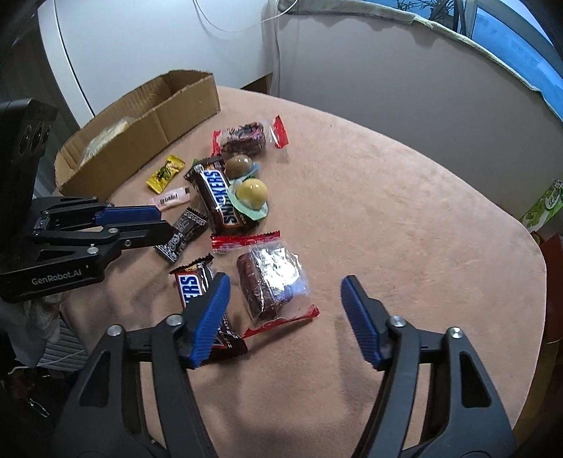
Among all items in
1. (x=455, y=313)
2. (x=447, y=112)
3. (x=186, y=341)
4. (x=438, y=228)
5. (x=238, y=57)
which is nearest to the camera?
(x=186, y=341)

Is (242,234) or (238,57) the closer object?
(242,234)

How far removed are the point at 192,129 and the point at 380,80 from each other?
0.564 meters

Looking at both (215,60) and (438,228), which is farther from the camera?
(215,60)

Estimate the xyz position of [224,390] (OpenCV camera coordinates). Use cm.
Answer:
(-4.2, 11.9, 11.7)

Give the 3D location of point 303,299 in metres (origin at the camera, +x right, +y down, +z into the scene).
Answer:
(0.013, 0.050, 0.137)

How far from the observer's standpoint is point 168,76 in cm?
30.1

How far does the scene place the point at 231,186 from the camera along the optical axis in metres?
0.179

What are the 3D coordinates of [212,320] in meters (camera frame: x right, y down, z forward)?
(-0.031, 0.042, 0.084)

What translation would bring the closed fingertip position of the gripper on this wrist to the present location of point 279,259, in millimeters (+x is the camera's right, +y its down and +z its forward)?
(-4, -13, 14)

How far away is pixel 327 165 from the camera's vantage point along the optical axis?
0.223 metres

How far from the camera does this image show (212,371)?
0.406 ft

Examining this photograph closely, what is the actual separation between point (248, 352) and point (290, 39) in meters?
0.821

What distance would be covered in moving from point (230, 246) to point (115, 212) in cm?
10.3

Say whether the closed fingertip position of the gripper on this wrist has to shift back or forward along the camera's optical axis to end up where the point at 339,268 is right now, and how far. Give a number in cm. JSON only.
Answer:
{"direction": "forward", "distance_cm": 3.6}

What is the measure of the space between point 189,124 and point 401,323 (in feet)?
1.030

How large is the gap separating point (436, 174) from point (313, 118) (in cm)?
17.8

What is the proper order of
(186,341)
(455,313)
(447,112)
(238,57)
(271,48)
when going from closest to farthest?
(186,341)
(455,313)
(447,112)
(238,57)
(271,48)

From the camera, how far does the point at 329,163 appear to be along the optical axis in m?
0.224

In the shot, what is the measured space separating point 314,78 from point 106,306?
0.806 m

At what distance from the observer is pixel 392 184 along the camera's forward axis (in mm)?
208

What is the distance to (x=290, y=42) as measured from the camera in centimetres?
54.5

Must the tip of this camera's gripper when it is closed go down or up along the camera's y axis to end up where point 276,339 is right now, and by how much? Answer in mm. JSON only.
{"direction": "down", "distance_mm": 46}

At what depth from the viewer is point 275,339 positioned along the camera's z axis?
138 millimetres

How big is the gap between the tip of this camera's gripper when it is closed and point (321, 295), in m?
0.041

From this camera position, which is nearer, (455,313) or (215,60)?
(455,313)

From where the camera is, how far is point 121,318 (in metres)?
0.139
